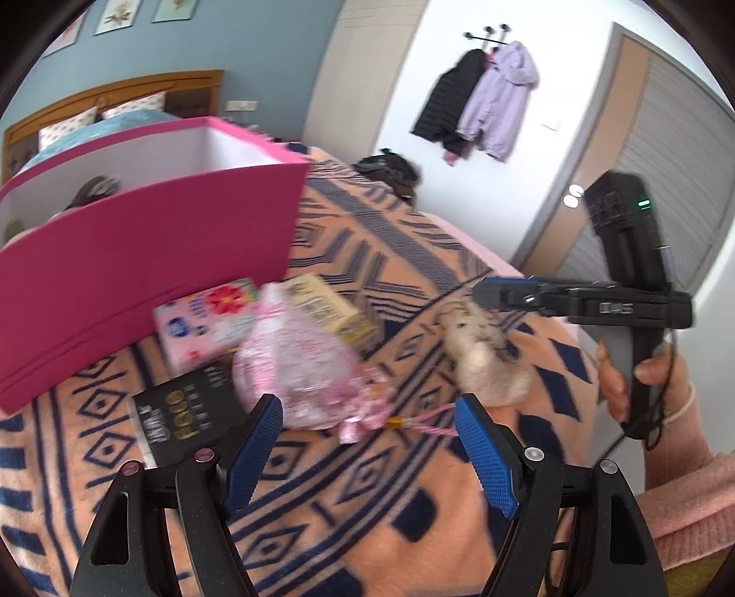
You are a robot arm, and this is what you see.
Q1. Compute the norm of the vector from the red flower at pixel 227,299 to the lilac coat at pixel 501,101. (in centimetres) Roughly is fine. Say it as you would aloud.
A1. one hundred forty-nine centimetres

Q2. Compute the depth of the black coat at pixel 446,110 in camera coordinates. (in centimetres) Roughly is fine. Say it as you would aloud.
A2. one hundred fourteen centimetres

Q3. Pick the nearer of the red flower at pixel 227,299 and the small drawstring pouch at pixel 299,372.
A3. the small drawstring pouch

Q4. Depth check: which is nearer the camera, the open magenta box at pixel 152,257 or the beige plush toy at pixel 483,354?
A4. the open magenta box

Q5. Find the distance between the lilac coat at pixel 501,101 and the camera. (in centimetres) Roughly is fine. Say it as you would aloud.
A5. ninety-four centimetres

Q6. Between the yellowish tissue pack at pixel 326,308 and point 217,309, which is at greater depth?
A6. the yellowish tissue pack at pixel 326,308

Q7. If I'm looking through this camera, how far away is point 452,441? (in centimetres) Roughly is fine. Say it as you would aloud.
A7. eighteen centimetres

